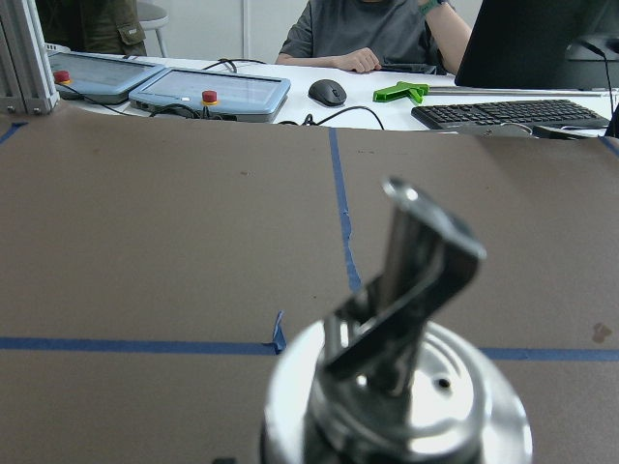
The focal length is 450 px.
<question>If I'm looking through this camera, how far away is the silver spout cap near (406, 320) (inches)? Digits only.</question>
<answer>4.6</answer>
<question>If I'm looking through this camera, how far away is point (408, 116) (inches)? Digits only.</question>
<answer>38.4</answer>
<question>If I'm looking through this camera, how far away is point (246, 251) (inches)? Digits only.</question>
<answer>15.3</answer>
